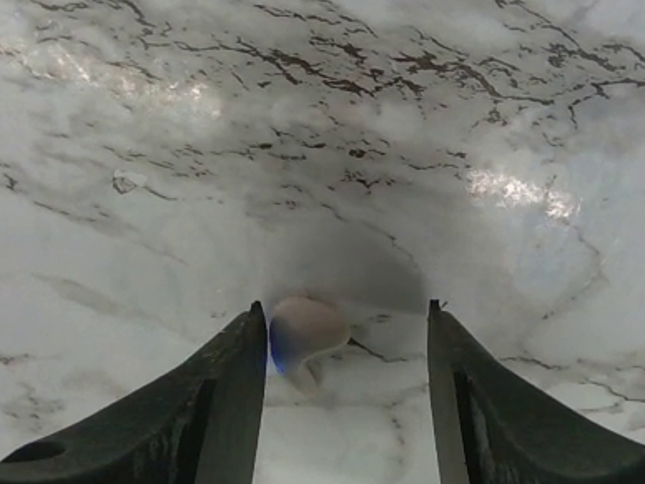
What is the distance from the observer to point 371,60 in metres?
0.13

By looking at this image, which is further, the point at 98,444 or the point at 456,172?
the point at 456,172

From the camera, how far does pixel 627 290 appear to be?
0.15m

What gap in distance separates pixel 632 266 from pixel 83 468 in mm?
128

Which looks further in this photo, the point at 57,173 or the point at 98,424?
the point at 57,173

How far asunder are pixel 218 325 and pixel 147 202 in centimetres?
3.5

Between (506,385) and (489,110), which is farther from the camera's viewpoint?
(489,110)

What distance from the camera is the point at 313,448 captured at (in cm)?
18.0

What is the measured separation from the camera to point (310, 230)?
0.487ft

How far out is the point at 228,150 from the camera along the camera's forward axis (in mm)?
140

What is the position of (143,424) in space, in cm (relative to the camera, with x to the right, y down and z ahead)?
(-2.3, 2.4, 8.7)

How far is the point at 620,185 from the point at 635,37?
32 millimetres

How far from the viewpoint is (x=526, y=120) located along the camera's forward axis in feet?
0.44

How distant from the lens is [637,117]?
13.2 cm

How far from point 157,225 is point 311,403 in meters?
0.06

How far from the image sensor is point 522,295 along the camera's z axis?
0.505 feet

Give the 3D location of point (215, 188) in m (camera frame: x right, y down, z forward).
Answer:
(-0.023, -0.012, 0.145)

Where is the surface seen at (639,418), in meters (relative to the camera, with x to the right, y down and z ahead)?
(0.086, 0.048, 0.171)

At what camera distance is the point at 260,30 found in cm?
12.8

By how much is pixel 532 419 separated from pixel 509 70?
0.07m

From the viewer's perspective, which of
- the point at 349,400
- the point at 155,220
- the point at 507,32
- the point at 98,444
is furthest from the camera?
the point at 349,400

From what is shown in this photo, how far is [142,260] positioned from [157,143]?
0.096 feet

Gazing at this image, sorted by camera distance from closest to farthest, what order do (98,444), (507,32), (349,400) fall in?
(98,444) → (507,32) → (349,400)
